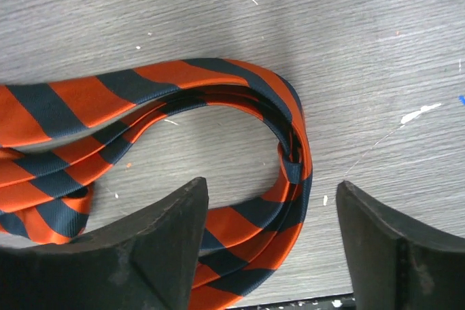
The lateral correction needed for the orange-and-navy striped fabric necktie at 43,112 is to the left.
The camera sees the orange-and-navy striped fabric necktie at 43,112 at a depth of 17.8 cm.
